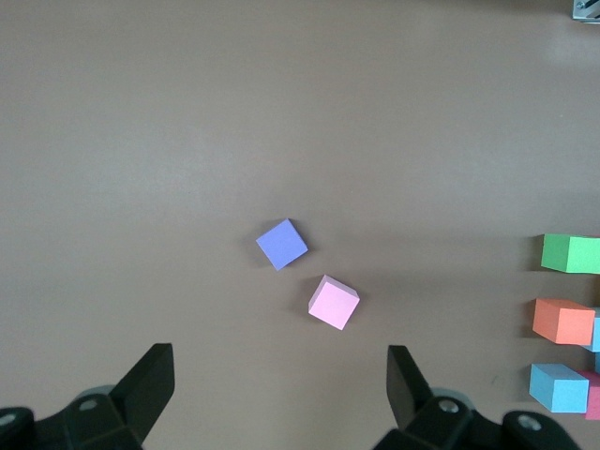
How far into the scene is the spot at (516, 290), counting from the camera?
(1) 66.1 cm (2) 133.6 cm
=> 1
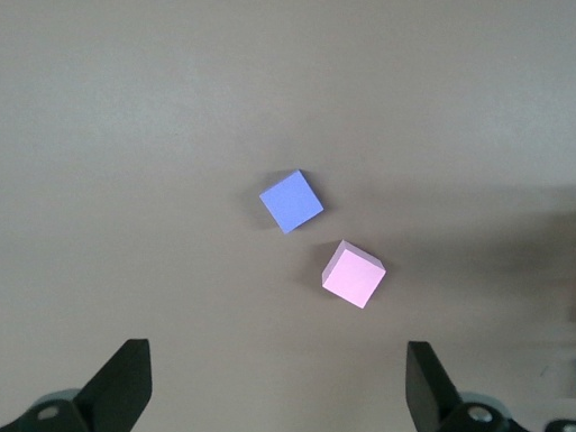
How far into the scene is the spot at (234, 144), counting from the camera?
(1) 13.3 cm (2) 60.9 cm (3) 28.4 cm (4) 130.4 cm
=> 2
